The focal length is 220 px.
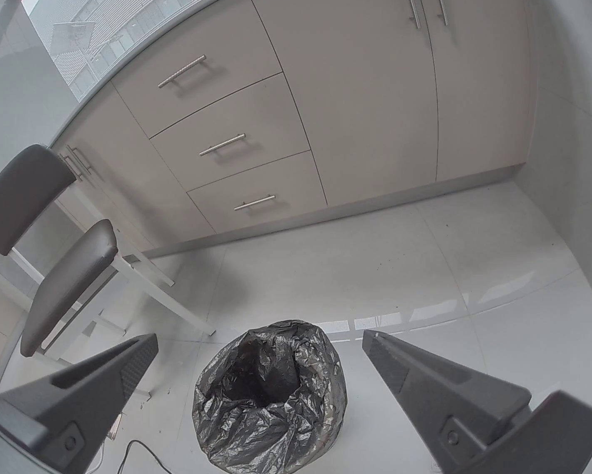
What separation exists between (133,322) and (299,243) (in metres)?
0.836

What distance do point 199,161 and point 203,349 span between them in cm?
61.5

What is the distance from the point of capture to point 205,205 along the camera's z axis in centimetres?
74.1

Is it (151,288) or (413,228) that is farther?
(413,228)

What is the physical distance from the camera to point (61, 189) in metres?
0.430

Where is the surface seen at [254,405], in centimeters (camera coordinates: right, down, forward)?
(-6.1, 29.5, 31.7)

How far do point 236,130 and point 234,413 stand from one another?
643mm

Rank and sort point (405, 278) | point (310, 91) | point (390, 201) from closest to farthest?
point (310, 91) < point (405, 278) < point (390, 201)

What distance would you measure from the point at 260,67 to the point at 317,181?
36.8 centimetres

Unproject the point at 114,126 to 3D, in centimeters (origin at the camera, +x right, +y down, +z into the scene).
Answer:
(-56.4, -35.5, 48.1)

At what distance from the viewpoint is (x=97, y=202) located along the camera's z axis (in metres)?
0.700

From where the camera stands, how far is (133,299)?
880 millimetres

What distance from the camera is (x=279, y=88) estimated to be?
46.5 cm

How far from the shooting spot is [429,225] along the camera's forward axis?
707 millimetres

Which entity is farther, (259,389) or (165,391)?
(165,391)

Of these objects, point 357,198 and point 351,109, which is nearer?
point 351,109

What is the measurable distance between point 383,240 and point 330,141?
1.222 ft

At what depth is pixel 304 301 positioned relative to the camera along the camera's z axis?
0.662m

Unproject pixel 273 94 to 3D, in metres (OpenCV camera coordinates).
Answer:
(-0.045, -0.356, 0.476)

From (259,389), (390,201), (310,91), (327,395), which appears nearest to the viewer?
(327,395)

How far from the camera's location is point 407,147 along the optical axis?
58.2cm

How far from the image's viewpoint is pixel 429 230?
694 mm

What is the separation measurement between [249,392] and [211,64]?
2.469ft
